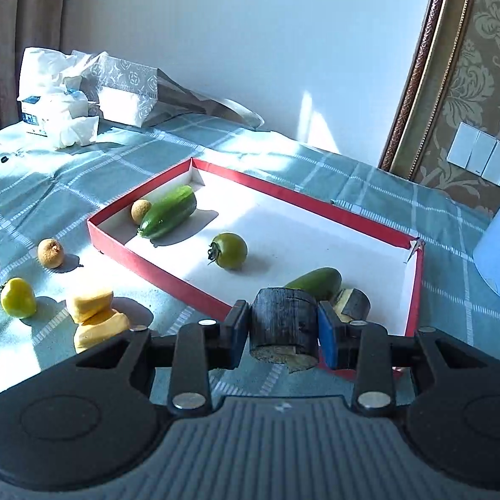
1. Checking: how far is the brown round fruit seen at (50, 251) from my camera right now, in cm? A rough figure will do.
24 centimetres.
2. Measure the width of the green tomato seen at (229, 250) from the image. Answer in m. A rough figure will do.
0.04 metres.
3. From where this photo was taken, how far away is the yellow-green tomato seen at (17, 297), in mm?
188 millimetres.
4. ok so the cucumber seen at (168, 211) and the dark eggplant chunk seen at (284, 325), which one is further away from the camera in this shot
The cucumber.
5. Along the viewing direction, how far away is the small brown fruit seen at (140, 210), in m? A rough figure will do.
0.31 metres.
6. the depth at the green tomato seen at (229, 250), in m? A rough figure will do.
0.28 metres.
